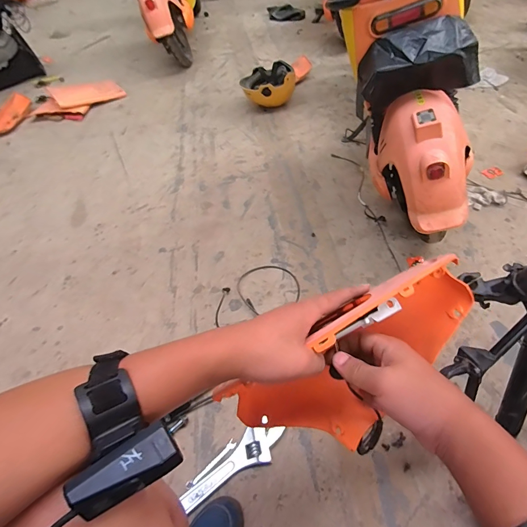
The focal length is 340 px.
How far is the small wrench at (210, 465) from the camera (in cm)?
68.6
